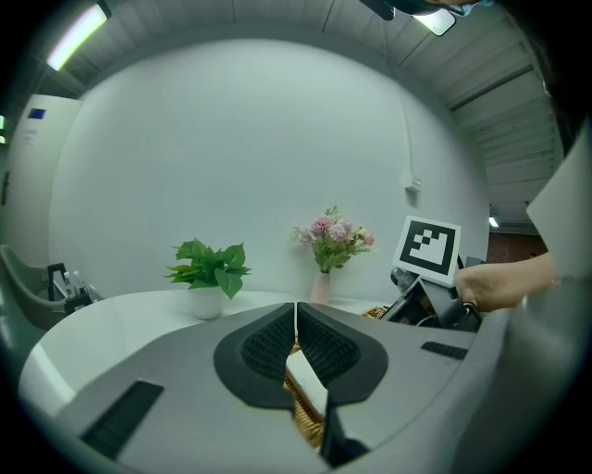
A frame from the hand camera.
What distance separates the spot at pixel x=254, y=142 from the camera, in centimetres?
47.1
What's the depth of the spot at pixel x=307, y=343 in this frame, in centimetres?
8.9
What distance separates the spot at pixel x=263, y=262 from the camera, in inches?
20.0
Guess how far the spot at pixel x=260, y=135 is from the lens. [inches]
18.6
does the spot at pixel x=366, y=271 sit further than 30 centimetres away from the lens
yes
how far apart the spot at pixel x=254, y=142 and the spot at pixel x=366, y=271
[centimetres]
72.2
